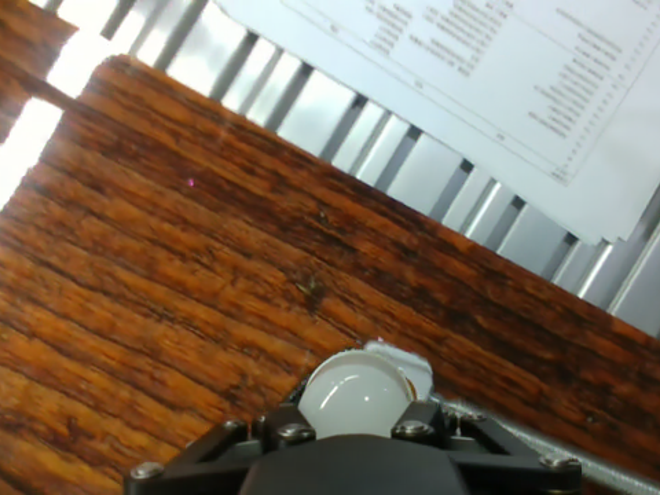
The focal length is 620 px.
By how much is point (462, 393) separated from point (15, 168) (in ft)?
1.027

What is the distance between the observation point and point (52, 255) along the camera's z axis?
401mm

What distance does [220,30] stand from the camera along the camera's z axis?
15.64 inches

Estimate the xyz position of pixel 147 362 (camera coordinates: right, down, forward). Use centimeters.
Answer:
(-11.3, 7.1, 39.6)

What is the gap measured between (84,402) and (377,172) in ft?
0.760

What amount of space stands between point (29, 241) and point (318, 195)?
7.18 inches

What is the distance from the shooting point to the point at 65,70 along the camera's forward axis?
0.402 m

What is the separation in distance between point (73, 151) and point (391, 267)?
212 mm

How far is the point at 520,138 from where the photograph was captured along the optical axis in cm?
38.3

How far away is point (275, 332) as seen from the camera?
0.391 meters

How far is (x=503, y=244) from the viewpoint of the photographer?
38.5cm

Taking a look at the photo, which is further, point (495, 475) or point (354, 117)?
point (354, 117)

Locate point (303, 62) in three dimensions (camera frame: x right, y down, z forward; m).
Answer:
(-0.017, -0.117, 0.394)

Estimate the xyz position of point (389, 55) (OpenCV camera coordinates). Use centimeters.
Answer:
(3.8, -12.1, 38.9)

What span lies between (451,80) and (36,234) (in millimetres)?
277

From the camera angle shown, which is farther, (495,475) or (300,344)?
(300,344)

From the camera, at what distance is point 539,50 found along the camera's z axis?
1.255 feet

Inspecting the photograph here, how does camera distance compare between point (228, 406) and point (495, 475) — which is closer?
point (495, 475)

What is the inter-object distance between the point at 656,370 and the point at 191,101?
0.335 m

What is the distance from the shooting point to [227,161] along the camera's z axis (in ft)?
1.294

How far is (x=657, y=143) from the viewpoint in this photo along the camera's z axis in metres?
0.378
